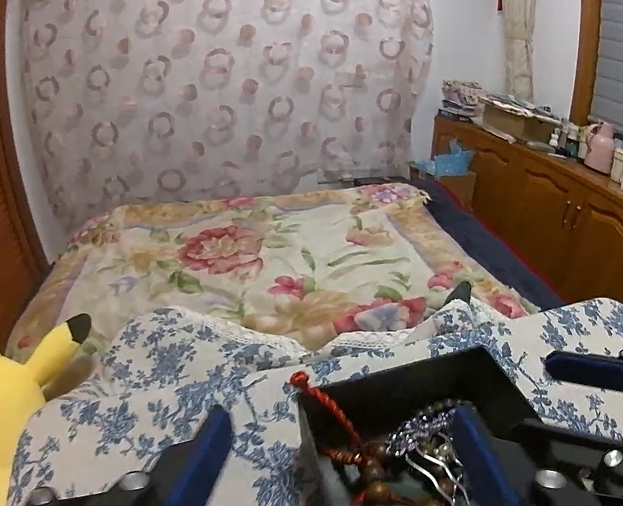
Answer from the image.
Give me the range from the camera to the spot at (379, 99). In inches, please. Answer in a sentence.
The camera is separated from the spot at (379, 99) by 75.8 in.
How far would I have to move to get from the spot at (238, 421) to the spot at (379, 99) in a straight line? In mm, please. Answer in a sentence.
In the real scene, the spot at (238, 421) and the spot at (379, 99) are separated by 2030 mm, point to point.
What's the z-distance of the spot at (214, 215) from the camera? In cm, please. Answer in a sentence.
Seen from the camera, the spot at (214, 215) lies at a depth of 123.0 cm.
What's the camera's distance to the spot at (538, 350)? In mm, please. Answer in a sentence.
From the viewpoint of this photo, the spot at (538, 350) is 271 mm away.
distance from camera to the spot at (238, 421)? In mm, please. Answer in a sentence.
The spot at (238, 421) is at a depth of 227 mm.
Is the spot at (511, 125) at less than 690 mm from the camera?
no
